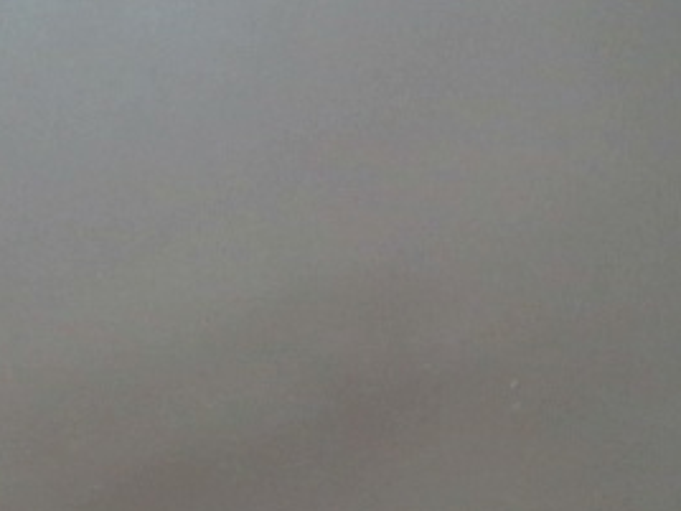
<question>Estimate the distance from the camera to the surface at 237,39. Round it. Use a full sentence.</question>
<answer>The depth of the surface at 237,39 is 61 centimetres.</answer>
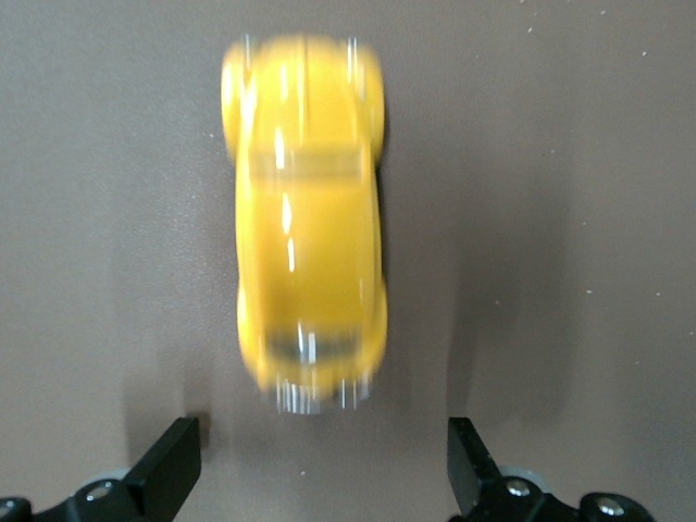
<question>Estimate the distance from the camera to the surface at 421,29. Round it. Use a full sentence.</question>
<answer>The depth of the surface at 421,29 is 14 centimetres.</answer>
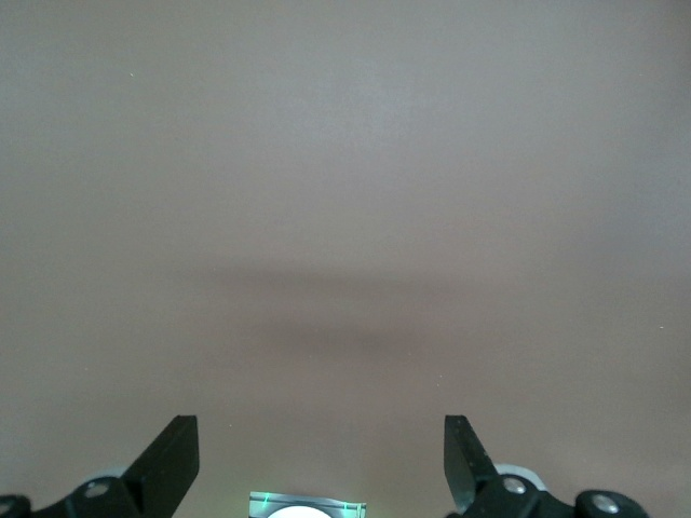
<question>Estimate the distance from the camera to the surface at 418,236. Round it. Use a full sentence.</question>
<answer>The depth of the surface at 418,236 is 60 centimetres.</answer>
